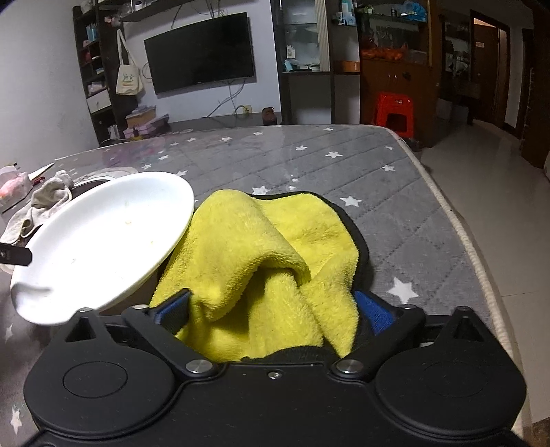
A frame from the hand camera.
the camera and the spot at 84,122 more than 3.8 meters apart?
no

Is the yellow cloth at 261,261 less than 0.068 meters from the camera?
no

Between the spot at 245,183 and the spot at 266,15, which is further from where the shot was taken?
the spot at 266,15

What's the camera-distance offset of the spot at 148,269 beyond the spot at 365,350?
around 0.086 meters

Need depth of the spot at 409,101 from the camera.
around 1.574 meters

